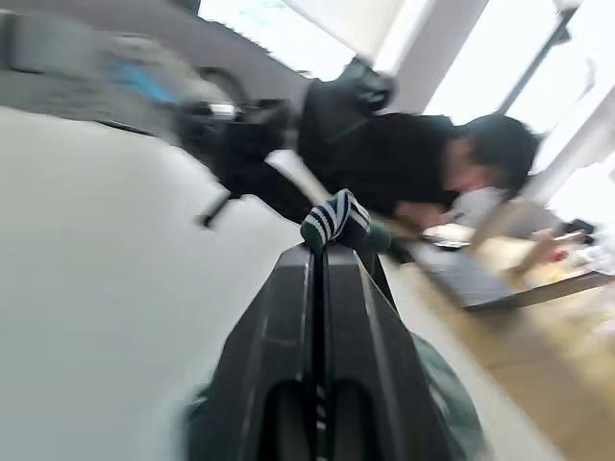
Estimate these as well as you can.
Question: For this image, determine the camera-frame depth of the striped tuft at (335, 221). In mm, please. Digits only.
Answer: 99

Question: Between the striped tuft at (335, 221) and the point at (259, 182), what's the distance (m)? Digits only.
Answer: 0.157

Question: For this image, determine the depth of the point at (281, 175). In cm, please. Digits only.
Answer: 24.2

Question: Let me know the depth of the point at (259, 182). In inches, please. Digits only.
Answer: 9.5

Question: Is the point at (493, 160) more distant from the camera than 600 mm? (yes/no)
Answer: yes

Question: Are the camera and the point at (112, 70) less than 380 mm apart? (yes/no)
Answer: yes

